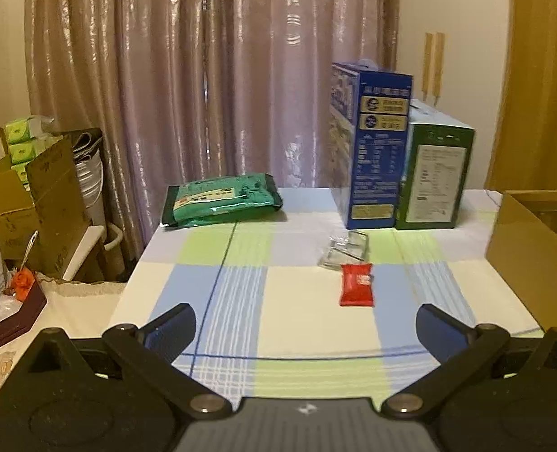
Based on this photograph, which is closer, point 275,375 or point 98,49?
point 275,375

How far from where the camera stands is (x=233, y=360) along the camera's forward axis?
36.2cm

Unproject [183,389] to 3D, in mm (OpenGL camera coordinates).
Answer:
(-21, -35, -66)

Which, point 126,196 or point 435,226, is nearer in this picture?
point 435,226

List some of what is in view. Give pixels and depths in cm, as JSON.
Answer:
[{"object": "blue carton", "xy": [373, 149], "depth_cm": 52.6}, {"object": "table", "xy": [310, 298], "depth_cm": 45.1}]

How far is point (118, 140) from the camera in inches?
56.19

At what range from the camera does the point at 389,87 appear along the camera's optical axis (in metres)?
0.47

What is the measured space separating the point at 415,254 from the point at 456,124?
9.49 inches

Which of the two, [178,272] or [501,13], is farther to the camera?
[501,13]

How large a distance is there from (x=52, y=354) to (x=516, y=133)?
0.93 metres

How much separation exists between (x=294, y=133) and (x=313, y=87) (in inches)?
9.17

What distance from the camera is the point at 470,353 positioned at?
2.88 inches

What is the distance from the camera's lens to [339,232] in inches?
23.44

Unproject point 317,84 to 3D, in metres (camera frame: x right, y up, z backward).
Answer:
(0.163, 0.622, -1.378)

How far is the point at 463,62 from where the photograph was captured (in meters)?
0.78

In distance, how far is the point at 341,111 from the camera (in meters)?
0.59

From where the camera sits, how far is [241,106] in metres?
1.42

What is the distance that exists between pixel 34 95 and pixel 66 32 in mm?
372
